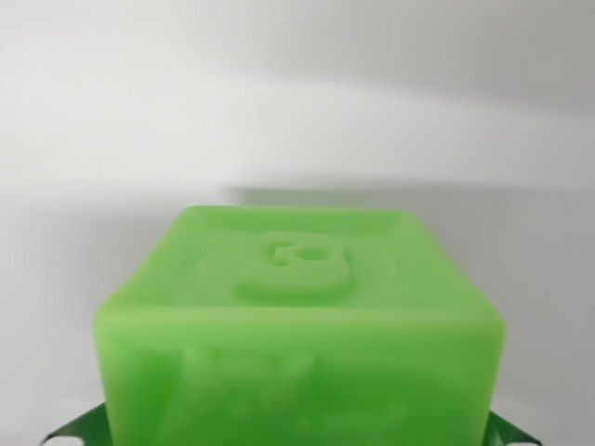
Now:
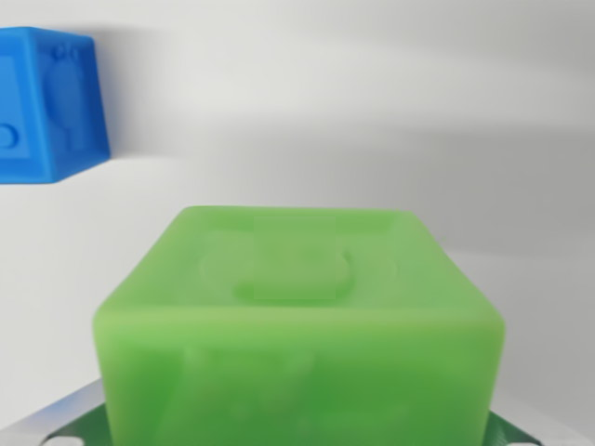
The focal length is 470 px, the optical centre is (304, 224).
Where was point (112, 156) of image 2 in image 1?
out of view
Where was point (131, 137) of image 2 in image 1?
out of view
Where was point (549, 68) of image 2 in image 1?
out of view
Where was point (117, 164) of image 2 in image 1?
out of view
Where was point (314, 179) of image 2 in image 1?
[170, 184]
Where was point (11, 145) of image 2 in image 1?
out of view
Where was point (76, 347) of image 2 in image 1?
out of view
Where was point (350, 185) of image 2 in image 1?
[237, 195]
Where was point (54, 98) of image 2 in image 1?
out of view
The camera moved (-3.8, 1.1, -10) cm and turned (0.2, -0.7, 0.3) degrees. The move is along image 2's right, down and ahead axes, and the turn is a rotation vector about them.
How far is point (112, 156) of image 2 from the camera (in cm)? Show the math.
Match in image 1: out of view, so can't triangulate
Estimated depth ≈ 22.2 cm
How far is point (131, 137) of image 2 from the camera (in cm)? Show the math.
Match in image 1: out of view, so can't triangulate
Estimated depth ≈ 21.9 cm
